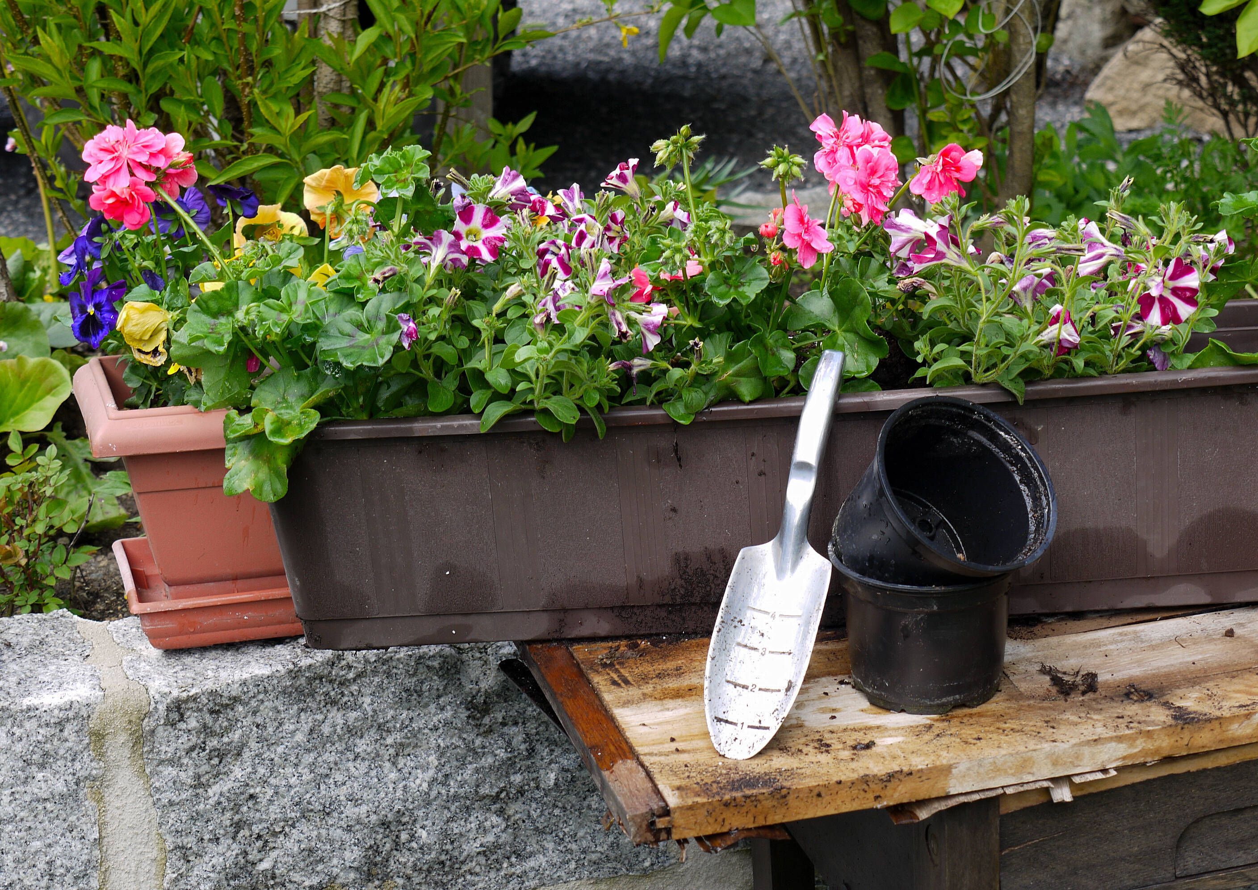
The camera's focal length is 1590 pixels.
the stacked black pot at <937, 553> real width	0.126 m
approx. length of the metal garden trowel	0.267 m
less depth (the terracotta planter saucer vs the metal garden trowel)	the metal garden trowel
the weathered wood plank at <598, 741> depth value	1.012 m
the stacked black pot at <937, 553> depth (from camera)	0.949 m
